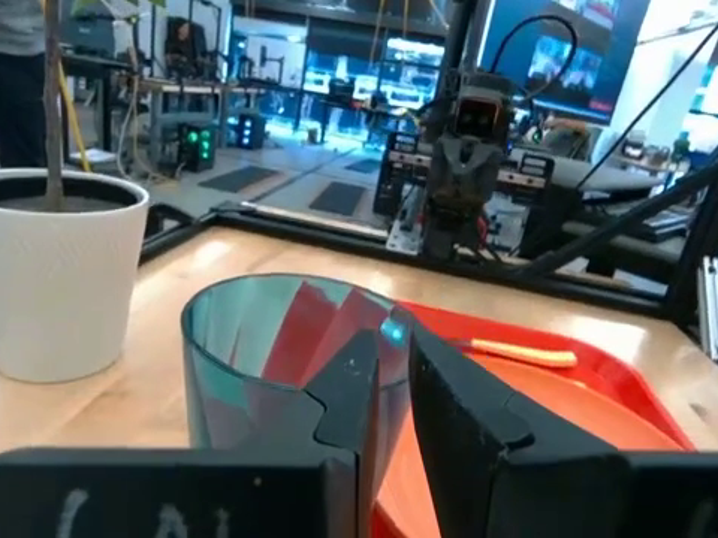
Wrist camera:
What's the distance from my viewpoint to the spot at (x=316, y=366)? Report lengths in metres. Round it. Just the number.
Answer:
0.22
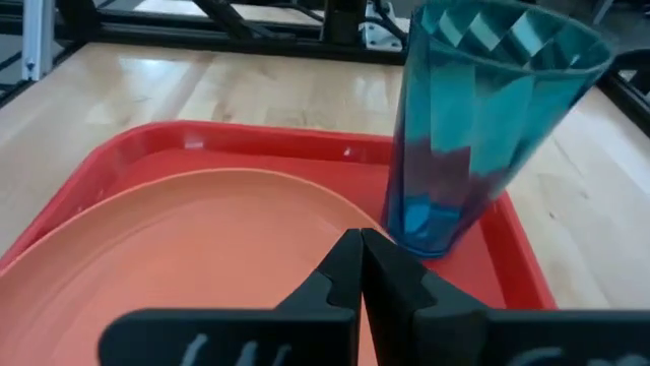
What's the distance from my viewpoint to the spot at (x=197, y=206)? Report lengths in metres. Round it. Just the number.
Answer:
0.24
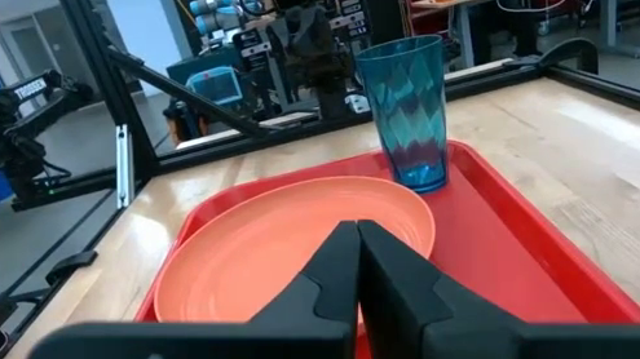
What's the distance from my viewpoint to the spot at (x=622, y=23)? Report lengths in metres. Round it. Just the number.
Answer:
3.67
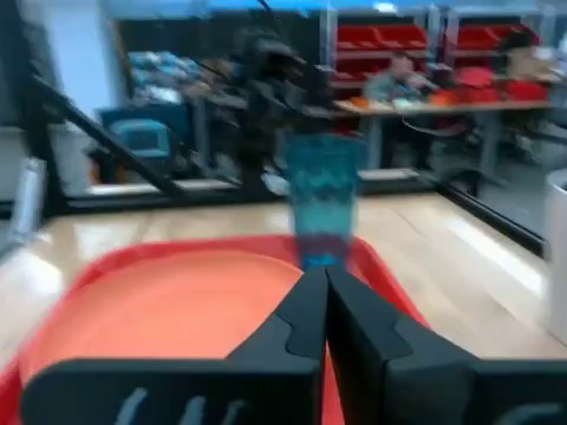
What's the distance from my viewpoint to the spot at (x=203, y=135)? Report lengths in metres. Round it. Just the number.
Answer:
2.63
